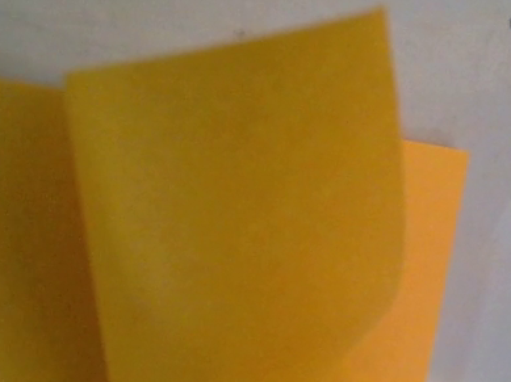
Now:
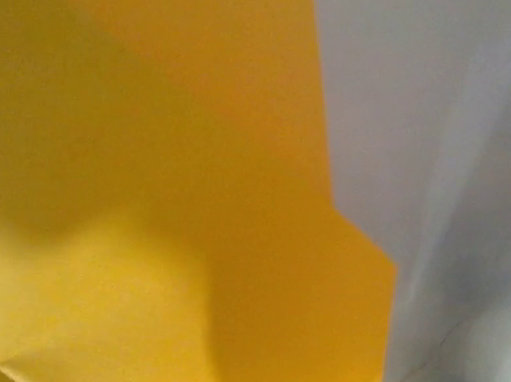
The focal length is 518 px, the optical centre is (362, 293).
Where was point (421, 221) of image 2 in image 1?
out of view
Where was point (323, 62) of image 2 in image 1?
[442, 297]
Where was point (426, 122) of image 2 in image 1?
[495, 320]
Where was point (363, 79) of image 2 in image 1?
[463, 301]
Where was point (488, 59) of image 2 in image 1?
out of view
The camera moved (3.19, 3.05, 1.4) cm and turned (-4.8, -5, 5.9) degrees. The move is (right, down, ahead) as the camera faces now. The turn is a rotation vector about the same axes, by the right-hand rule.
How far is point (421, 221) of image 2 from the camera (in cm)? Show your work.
In image 1: out of view, so can't triangulate
Depth: about 12.5 cm
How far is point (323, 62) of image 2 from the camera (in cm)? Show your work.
In image 1: (442, 297)
Lens distortion: small
Without the rotation = (442, 297) rotated by (4.8, 5, -5.9) degrees = (487, 242)
Disparity in y = 242 - 62 = 180 px
Pixels from centre = 242 - 293 = -51 px
Depth = (focal length * move down - pixels from centre * move ahead) / disparity = (518 * 3.05 - (-51) * 1.4) / 180 = (1579.9 - (-71.4)) / 180 = 1651.3 / 180 = 9.2 cm
